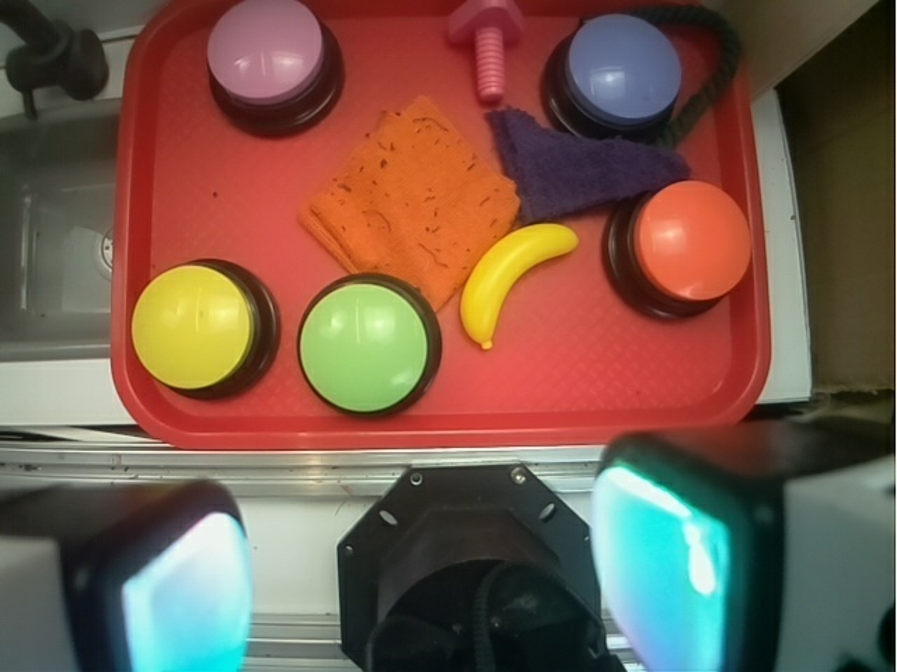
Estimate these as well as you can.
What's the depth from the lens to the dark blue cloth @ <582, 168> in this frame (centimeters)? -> Approximately 27.6 centimeters.
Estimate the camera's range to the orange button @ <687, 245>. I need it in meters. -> Approximately 0.258 meters.
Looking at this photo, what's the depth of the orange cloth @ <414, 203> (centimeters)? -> Approximately 27.7 centimeters.
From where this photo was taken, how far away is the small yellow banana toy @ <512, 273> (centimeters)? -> Approximately 27.2 centimeters.
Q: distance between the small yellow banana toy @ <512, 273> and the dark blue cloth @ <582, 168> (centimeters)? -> Approximately 7.8 centimeters.
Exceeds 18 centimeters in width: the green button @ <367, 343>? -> No.
